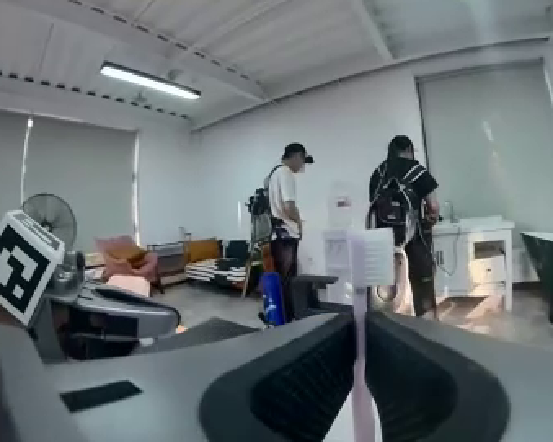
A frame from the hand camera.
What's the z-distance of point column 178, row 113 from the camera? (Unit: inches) Point column 178, row 113 lies at roughly 169.6 inches from the camera.
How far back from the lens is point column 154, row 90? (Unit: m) Measured from the camera, point column 154, row 90 is 3.390 meters away.
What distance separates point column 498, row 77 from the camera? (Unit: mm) In this image, the depth of point column 498, row 77 is roughly 1662 millimeters.
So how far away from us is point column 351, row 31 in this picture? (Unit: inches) In camera coordinates, point column 351, row 31 has a depth of 80.9 inches.
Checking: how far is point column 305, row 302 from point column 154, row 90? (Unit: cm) The direct distance between point column 305, row 302 and point column 154, row 90 works out to 399.8 centimeters.
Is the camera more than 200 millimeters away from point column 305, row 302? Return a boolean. True
